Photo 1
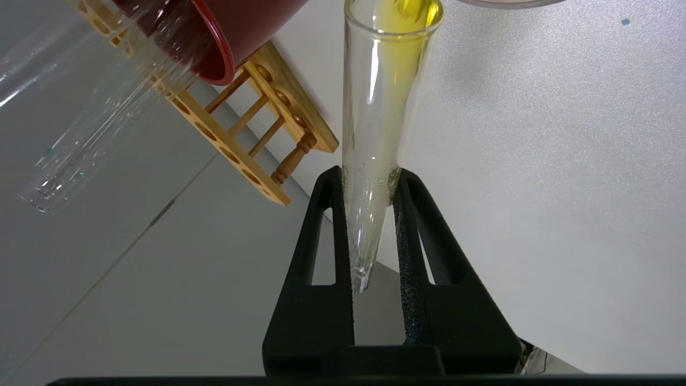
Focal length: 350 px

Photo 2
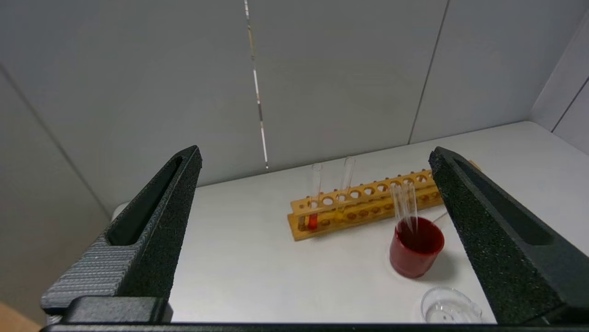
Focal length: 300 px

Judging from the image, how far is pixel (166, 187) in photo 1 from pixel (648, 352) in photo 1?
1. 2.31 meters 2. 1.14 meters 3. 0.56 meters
3. 0.56 meters
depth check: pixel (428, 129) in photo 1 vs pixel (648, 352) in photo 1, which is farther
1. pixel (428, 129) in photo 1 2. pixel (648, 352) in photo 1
2. pixel (648, 352) in photo 1
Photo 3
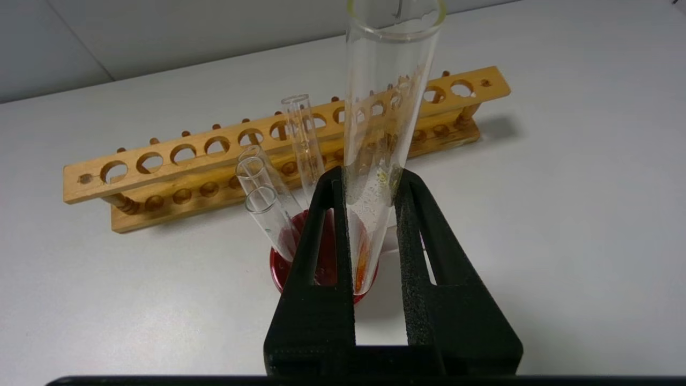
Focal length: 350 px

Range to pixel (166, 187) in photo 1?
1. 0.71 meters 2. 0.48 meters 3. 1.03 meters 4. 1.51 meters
2. 0.48 meters
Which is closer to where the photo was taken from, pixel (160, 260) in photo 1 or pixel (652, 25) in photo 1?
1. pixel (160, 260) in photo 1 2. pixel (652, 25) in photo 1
2. pixel (652, 25) in photo 1
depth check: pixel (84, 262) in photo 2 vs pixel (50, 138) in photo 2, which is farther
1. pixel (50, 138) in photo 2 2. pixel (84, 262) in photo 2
1. pixel (50, 138) in photo 2
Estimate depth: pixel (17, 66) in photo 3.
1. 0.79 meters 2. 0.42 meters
2. 0.42 meters
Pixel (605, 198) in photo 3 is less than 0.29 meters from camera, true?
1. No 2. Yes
1. No
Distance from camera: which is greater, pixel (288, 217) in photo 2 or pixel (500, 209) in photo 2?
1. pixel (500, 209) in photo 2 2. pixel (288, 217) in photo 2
2. pixel (288, 217) in photo 2
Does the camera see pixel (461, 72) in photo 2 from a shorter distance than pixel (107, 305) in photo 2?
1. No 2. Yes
1. No
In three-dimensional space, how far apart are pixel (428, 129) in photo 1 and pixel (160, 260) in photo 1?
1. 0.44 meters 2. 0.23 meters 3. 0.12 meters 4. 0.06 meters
1. 0.44 meters
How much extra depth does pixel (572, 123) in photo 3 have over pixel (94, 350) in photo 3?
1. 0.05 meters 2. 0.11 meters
2. 0.11 meters
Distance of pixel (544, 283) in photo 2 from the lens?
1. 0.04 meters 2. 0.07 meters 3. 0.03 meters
2. 0.07 meters
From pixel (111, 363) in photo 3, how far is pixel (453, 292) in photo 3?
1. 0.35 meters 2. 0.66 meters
1. 0.35 meters
